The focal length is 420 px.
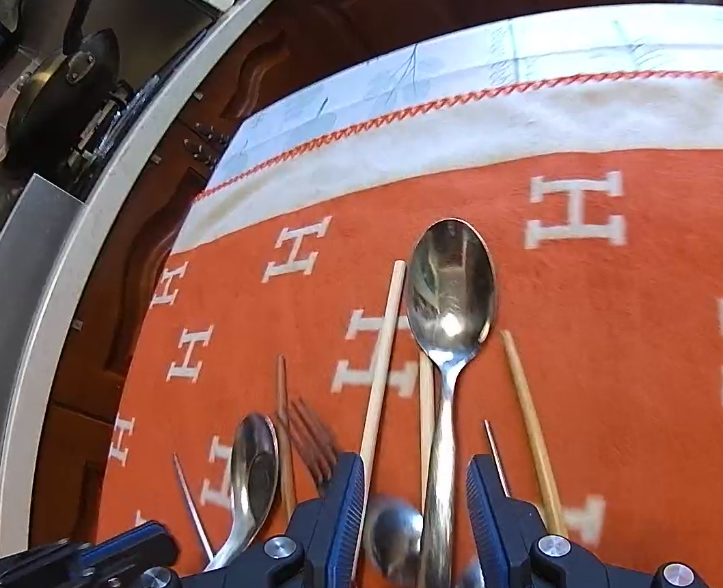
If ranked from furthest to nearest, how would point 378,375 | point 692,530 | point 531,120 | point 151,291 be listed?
point 151,291 > point 531,120 > point 378,375 > point 692,530

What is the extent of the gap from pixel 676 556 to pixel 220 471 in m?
0.235

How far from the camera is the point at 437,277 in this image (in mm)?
175

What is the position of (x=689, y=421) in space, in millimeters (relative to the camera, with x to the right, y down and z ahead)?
(113, 40, 107)

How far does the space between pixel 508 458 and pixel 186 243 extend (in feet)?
1.177

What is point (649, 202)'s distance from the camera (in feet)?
0.501

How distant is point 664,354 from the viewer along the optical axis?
0.123 metres

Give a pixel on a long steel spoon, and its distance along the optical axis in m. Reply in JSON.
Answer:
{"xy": [452, 286], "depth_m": 0.171}

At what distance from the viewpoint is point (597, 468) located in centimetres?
11.9

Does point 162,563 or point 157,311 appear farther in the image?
point 157,311

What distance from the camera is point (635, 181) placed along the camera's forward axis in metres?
0.161

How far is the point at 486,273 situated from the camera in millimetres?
171

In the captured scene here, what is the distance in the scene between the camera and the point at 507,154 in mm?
211

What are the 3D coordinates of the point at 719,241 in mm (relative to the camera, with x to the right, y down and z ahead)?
(146, -29, 126)

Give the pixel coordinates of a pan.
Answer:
(65,95)

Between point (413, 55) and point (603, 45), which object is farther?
point (413, 55)

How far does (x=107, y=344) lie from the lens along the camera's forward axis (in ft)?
1.427

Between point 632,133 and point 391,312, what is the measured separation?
15.9 cm

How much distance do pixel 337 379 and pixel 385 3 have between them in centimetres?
79.2
